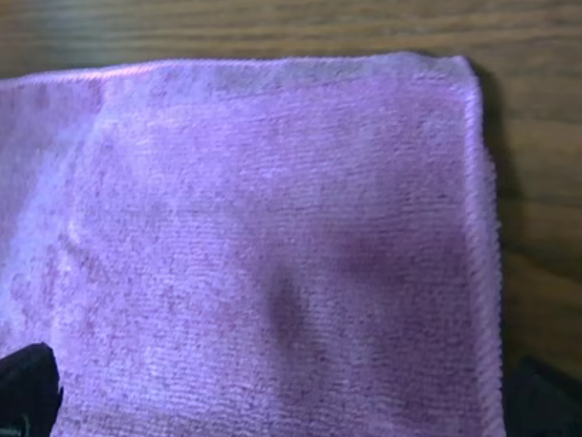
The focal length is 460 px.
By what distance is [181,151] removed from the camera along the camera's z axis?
17.5 cm

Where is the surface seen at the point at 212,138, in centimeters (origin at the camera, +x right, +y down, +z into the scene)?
(-2.9, -3.0, 17.1)

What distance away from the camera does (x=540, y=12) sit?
0.459 ft

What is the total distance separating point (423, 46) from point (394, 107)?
24mm

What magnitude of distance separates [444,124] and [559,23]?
0.146ft

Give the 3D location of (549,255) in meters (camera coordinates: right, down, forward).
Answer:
(0.069, 0.010, 0.124)

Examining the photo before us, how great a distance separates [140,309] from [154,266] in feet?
0.053

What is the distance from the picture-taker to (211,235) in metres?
0.162

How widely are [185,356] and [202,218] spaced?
48mm

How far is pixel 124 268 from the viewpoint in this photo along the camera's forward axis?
0.171m

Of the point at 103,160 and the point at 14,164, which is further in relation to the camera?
the point at 14,164

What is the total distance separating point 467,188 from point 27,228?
0.575 feet

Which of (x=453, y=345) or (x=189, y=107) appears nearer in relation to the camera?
(x=453, y=345)

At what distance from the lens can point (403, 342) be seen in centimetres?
13.1

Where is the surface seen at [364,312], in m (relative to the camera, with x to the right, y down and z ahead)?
(0.022, 0.028, 0.137)

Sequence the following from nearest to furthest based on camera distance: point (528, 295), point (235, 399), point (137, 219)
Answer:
point (528, 295), point (235, 399), point (137, 219)

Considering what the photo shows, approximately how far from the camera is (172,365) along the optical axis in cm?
15.4

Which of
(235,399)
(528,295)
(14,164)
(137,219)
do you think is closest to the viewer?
(528,295)

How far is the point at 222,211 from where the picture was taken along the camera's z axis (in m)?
0.163

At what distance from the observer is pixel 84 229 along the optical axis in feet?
0.597

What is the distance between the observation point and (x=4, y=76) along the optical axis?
0.228 meters

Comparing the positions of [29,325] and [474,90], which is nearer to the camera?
[474,90]

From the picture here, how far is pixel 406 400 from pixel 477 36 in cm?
11.2
